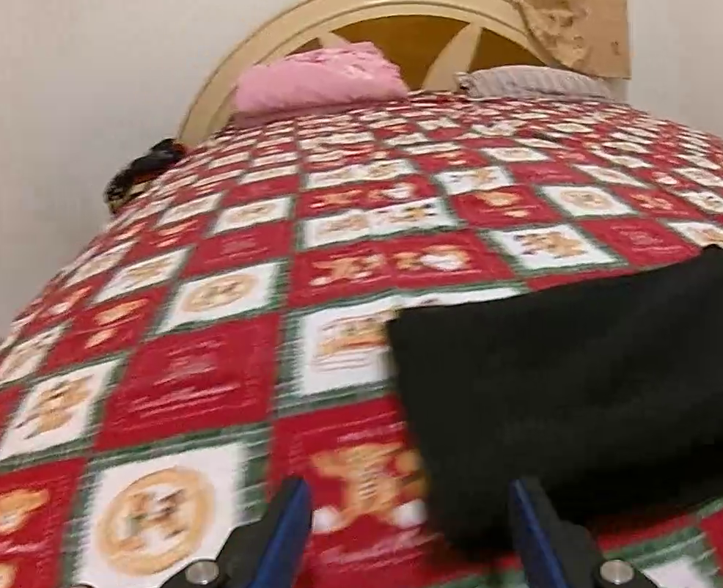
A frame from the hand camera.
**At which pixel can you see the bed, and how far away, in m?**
(165, 383), 0.227 metres

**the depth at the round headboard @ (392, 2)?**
Approximately 1.571 metres

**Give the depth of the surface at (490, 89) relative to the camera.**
Approximately 1.470 metres

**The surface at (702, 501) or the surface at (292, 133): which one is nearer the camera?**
The surface at (702, 501)

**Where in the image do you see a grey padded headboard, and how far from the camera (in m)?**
I can't spot any grey padded headboard.

